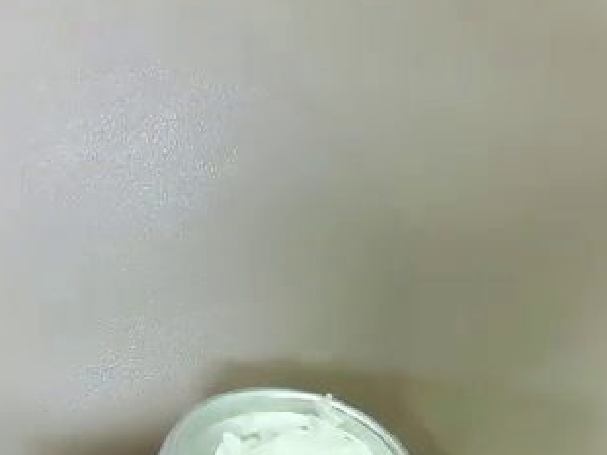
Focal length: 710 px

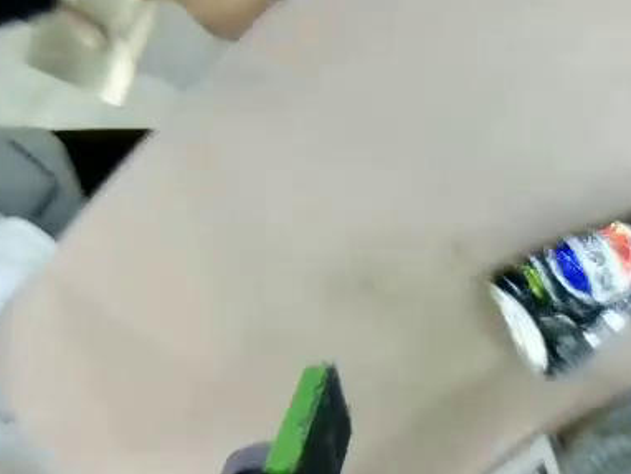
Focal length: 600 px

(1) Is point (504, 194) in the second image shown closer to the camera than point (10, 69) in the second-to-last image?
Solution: No
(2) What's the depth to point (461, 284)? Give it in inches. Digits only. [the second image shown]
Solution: 13.7
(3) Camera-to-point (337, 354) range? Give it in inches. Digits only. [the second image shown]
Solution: 14.7
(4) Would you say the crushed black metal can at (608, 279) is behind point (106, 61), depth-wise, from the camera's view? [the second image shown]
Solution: No
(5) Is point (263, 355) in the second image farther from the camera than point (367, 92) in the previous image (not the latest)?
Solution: Yes
